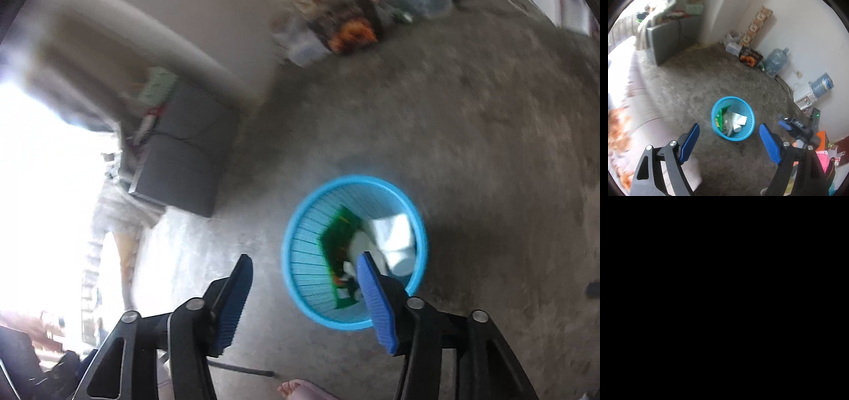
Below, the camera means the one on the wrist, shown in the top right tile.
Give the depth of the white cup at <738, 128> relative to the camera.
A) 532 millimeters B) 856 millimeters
A
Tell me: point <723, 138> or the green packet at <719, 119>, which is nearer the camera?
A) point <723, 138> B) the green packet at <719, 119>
B
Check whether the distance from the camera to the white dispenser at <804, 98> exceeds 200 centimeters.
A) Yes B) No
B
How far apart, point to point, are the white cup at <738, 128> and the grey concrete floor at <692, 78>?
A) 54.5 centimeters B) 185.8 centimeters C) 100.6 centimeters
A
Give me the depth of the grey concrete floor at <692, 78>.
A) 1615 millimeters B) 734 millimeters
B
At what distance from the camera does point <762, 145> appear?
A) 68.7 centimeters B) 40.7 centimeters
A
